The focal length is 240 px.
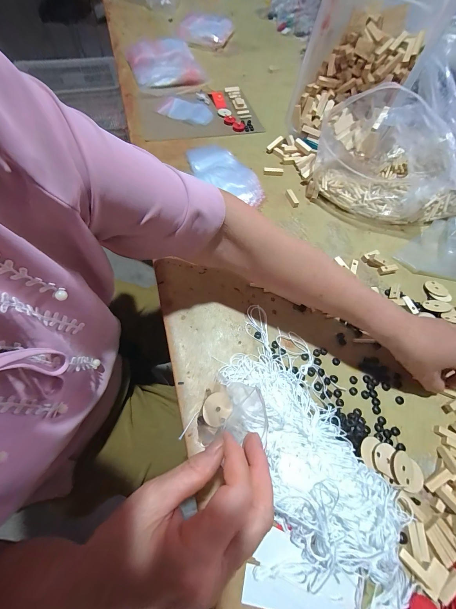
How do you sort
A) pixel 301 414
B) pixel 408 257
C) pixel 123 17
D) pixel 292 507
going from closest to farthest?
pixel 292 507, pixel 301 414, pixel 408 257, pixel 123 17

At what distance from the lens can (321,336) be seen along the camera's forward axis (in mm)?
366

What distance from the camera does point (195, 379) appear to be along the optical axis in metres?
0.314

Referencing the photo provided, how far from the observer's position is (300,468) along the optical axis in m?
0.254

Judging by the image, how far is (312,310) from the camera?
14.71 inches

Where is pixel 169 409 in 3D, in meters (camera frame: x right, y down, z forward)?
(-0.103, 0.185, 0.431)

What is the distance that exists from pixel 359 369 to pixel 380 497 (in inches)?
5.68

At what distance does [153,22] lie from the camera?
0.842 m

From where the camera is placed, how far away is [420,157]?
501 millimetres

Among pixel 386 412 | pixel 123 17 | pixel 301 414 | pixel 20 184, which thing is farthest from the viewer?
pixel 123 17

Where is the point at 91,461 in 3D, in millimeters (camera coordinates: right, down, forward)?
(-203, 234, 366)

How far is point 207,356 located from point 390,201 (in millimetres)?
449

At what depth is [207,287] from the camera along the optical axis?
0.385 metres

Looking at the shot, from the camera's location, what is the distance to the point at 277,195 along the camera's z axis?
1.671 ft

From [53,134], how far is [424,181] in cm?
53.6

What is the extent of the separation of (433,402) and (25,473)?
0.477 m

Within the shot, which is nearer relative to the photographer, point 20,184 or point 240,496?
point 240,496

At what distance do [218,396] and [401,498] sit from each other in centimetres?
22.8

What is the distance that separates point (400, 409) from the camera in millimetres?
316

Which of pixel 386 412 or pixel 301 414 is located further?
pixel 386 412

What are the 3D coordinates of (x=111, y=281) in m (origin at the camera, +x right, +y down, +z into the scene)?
(-0.143, -0.029, 0.300)

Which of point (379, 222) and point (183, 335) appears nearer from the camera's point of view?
point (183, 335)

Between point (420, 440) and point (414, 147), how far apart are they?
53.4 cm
